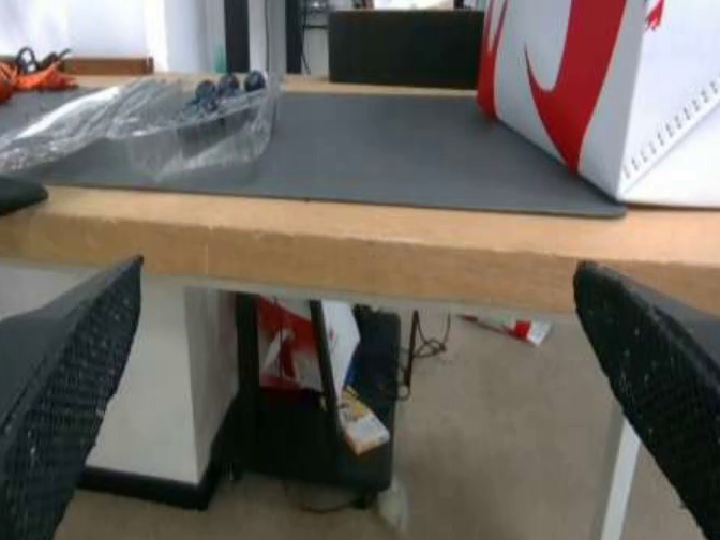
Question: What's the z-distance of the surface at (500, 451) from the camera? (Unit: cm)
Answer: The camera is 142.6 cm from the surface at (500, 451).

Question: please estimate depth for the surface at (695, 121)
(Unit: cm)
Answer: Roughly 27.6 cm.

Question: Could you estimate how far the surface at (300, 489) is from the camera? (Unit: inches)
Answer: Maybe 50.0 in.

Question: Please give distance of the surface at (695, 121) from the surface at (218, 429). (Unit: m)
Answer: Roughly 1.187 m.

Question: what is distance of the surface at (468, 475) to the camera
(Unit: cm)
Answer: Close to 135.2 cm.

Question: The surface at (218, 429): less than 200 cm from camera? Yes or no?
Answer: Yes.

